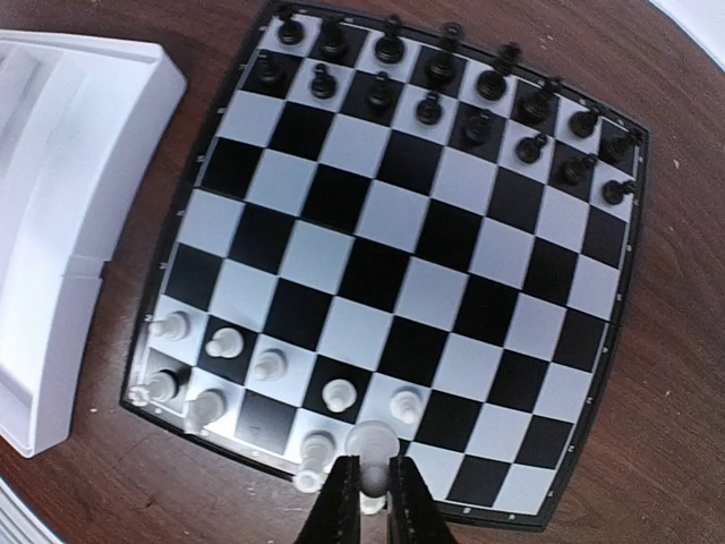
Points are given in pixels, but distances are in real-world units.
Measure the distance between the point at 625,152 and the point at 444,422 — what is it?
19.5 centimetres

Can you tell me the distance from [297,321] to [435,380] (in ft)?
0.26

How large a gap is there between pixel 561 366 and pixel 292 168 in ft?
0.61

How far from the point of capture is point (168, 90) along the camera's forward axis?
20.1 centimetres

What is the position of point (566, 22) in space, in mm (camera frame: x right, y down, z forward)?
(154, -191, 228)

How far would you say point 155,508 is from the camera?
0.667 ft

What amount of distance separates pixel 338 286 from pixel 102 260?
6.04 inches

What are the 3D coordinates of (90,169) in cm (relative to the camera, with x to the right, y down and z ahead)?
(-19.3, -6.9, 21.3)

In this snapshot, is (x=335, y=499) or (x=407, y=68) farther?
(x=407, y=68)

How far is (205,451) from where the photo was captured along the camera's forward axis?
20.7 cm

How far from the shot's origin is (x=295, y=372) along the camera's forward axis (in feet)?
0.64

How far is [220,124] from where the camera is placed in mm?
203

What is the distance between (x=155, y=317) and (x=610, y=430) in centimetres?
29.7

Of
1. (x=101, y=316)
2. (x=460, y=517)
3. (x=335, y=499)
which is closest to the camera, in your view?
(x=335, y=499)

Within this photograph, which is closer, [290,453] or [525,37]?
[290,453]

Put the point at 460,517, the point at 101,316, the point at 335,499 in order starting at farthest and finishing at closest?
the point at 101,316 > the point at 460,517 > the point at 335,499

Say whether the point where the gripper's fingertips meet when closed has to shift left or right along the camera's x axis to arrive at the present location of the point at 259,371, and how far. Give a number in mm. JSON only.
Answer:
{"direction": "left", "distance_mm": 56}

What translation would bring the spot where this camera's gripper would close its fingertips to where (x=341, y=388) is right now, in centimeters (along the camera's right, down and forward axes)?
(-1.5, 0.6, 9.7)

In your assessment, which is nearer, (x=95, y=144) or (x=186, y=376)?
(x=186, y=376)

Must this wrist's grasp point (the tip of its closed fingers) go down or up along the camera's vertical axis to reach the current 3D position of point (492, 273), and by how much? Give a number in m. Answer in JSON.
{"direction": "up", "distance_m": 0.052}

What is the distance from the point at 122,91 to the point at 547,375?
0.34m

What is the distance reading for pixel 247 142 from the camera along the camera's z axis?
20.2cm

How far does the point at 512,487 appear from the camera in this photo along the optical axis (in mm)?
192

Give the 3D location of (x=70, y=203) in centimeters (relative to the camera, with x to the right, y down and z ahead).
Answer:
(-20.9, -4.6, 21.2)

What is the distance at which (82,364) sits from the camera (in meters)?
0.21

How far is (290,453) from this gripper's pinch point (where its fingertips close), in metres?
0.12

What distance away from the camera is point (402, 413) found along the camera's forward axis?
187mm
